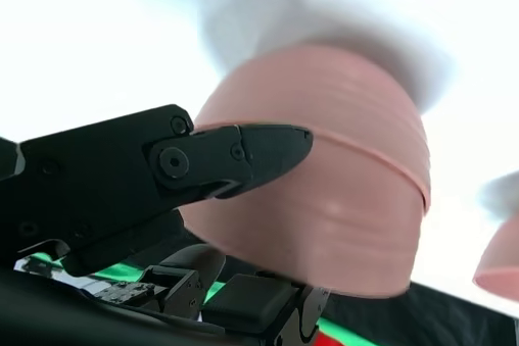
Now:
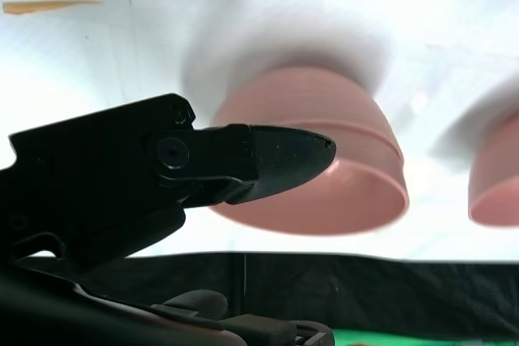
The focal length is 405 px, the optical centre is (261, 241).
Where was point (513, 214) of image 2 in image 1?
[516, 291]
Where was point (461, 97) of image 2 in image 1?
[518, 156]
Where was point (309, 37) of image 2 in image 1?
[373, 31]
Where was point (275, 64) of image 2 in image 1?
[322, 48]
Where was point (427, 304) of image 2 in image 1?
[397, 315]
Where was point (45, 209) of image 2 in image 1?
on the gripper
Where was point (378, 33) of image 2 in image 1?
[457, 56]
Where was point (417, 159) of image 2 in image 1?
[442, 196]
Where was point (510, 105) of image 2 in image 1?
out of view
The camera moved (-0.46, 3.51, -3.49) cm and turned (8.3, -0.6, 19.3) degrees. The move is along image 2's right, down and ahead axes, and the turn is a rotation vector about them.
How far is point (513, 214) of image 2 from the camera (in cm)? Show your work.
Same point in image 1: (516, 291)
Lens distortion: small
Without the rotation = (516, 291) rotated by (-8.3, 0.6, -19.3) degrees = (537, 261)
Shift in y = 261 − 214 = 47 px
Pixels from centre = 261 − 241 = 20 px
Depth = (focal length × move down − pixels from centre × move ahead) ÷ shift = (405 × 3.51 − 20 × (-3.49)) ÷ 47 = (1421.55 − (-69.8)) ÷ 47 = 1491.35 ÷ 47 = 31.7 cm
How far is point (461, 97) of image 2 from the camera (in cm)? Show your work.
Same point in image 1: (518, 156)
Lens distortion: small
Without the rotation = (518, 156) rotated by (-8.3, 0.6, -19.3) degrees = (483, 136)
Shift in y = 136 − 97 = 39 px
Pixels from centre = 136 − 241 = -105 px
Depth = (focal length × move down − pixels from centre × move ahead) ÷ shift = (405 × 3.51 − (-105) × (-3.49)) ÷ 39 = (1421.55 − 366.45) ÷ 39 = 1055.1 ÷ 39 = 27.1 cm
